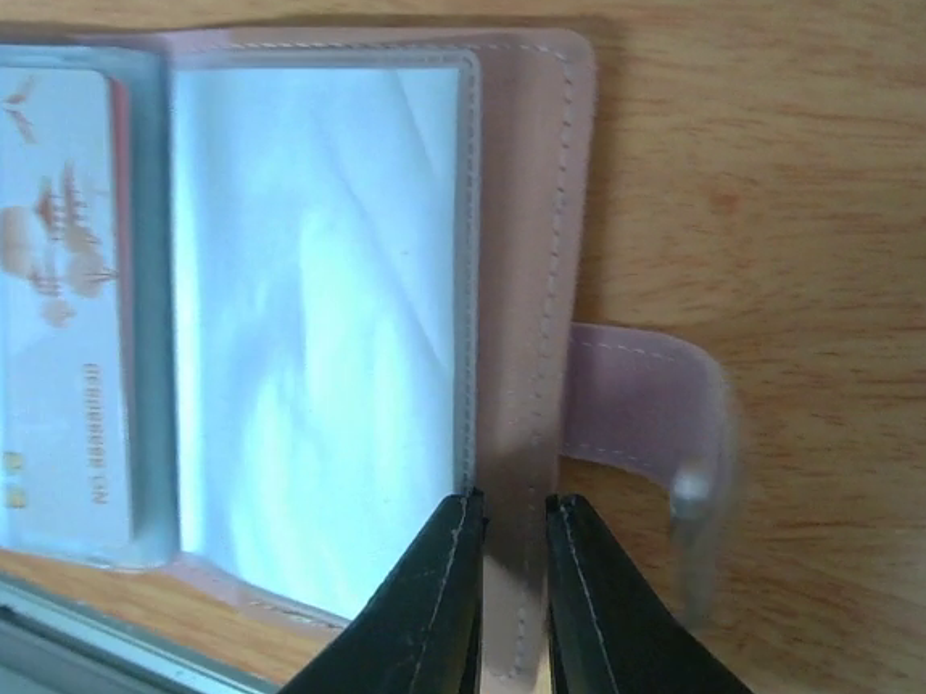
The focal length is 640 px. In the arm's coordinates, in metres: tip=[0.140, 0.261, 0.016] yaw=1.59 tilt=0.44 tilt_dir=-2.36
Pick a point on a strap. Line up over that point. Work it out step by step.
Strap: at (643, 409)
Where the gripper would land: (517, 527)
Offset right in the picture ≈ 0.017 m
Offset up in the picture ≈ 0.019 m
Picture right, in the arm's axes = (cos(yaw), sin(yaw)) = (cos(1.59), sin(1.59)) = (-0.019, 1.000)
Picture up, in the arm's axes = (-sin(yaw), cos(yaw)) = (-1.000, -0.019)
Move = offset right × picture right + offset up × picture up = 0.017 × (-0.019, 1.000) + 0.019 × (-1.000, -0.019) = (-0.019, 0.017) m
Goal = tip + move = (0.140, 0.261) + (-0.019, 0.017) = (0.121, 0.278) m
Distance to move = √((-0.019)² + 0.017²) = 0.025 m
Lined up already (within 0.02 m)? 0.025 ≥ 0.02, so no
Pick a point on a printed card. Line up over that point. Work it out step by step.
Printed card: at (57, 293)
Where the gripper would land: (517, 527)
Offset right in the picture ≈ -0.082 m
Offset up in the picture ≈ 0.034 m
Picture right, in the arm's axes = (cos(yaw), sin(yaw)) = (cos(1.59), sin(1.59)) = (-0.019, 1.000)
Picture up, in the arm's axes = (-sin(yaw), cos(yaw)) = (-1.000, -0.019)
Move = offset right × picture right + offset up × picture up = -0.082 × (-0.019, 1.000) + 0.034 × (-1.000, -0.019) = (-0.032, -0.083) m
Goal = tip + move = (0.140, 0.261) + (-0.032, -0.083) = (0.108, 0.178) m
Distance to move = √((-0.032)² + (-0.083)²) = 0.089 m
Lined up already (within 0.02 m)? 0.089 ≥ 0.02, so no
